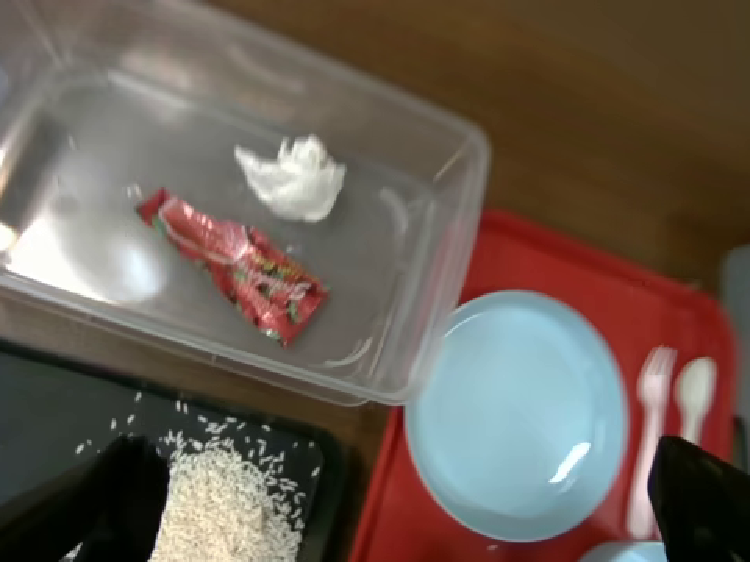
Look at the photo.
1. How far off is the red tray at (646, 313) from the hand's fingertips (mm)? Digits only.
417
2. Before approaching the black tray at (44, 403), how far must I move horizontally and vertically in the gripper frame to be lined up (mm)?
left 229 and down 135
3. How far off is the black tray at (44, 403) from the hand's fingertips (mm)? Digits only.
320
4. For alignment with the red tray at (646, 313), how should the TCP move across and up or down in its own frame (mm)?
right 212 and down 153
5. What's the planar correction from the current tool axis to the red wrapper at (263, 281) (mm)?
left 103 and down 84
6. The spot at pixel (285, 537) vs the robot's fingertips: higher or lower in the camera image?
lower
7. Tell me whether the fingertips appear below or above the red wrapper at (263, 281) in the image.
below
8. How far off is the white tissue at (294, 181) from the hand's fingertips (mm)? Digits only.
280
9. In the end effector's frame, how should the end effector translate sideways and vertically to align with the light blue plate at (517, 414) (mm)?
right 85 and down 196
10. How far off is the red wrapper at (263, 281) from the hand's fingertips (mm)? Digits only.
281
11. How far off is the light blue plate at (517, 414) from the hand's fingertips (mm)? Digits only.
322
